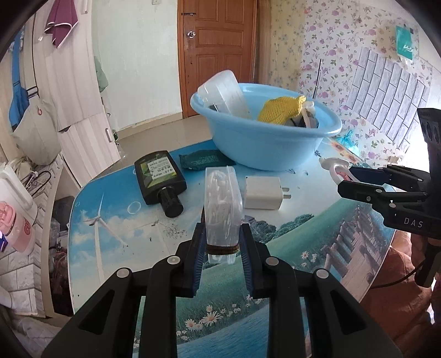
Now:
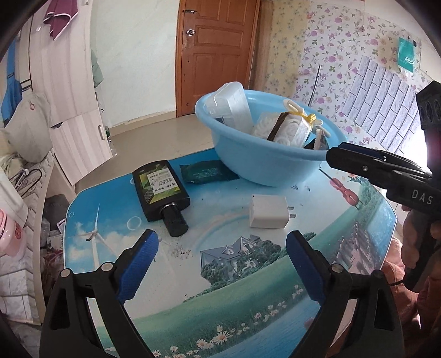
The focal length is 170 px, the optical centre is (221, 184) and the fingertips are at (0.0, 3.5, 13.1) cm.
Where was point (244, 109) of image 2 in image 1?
[237, 96]
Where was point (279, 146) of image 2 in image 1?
[269, 126]
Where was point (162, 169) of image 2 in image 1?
[162, 157]
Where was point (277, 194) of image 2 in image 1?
[272, 176]
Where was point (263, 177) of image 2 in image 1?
[259, 162]
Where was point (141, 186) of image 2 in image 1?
[141, 172]
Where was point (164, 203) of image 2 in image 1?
[161, 186]
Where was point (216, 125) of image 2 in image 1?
[208, 111]
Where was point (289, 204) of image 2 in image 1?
[283, 185]
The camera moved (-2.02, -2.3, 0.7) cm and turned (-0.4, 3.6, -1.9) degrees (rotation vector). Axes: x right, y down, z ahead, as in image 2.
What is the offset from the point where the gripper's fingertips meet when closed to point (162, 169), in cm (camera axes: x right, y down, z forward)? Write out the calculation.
Match in image 1: (162, 157)
Lens distortion: small
Corrected for the turn = (162, 157) rotated by (0.4, -3.6, 1.9) degrees = (151, 153)
Parallax in y = 153 - 169 = -16 px
Pixels from centre = 153 - 184 = -31 px
Depth = (focal length * move down - pixels from centre * move ahead) / parallax = (170 * (-2.3) - (-31) * 0.7) / (-16) = (-391 - (-21.7)) / (-16) = -369.3 / (-16) = 23.1 cm
Right of the camera: about -8.4 cm
Down from the camera: about -2.2 cm
From the fingertips = (right, down, depth) - fingertips = (-8.4, -2.2, 23.1) - (0.0, 3.5, 13.1) = (-8.4, -5.7, 10.0) cm
Between the fingers? no
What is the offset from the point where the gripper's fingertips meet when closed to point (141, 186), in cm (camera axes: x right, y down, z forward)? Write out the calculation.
Match in image 1: (141, 172)
Lens distortion: too large to triangulate
Estimated depth: about 20.4 cm
Right of the camera: about -10.5 cm
Down from the camera: about 0.2 cm
From the fingertips = (right, down, depth) - fingertips = (-10.5, 0.2, 20.4) - (0.0, 3.5, 13.1) = (-10.5, -3.3, 7.3) cm
Between the fingers? no
